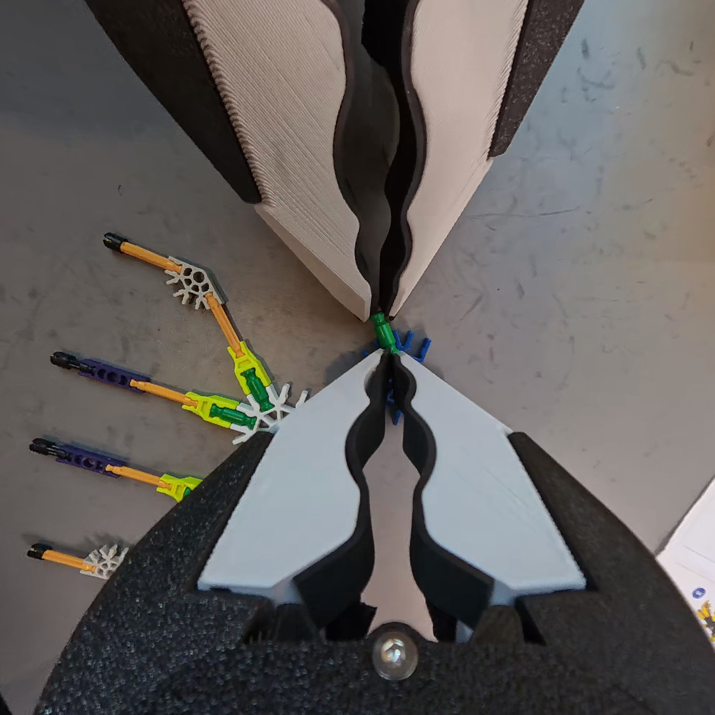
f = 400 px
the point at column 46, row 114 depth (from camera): 0.152 meters.
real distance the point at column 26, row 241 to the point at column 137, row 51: 0.113 meters.
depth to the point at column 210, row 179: 0.155 meters.
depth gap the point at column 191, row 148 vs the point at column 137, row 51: 0.077 meters.
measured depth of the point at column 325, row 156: 0.096 meters.
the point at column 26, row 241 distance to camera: 0.158 meters.
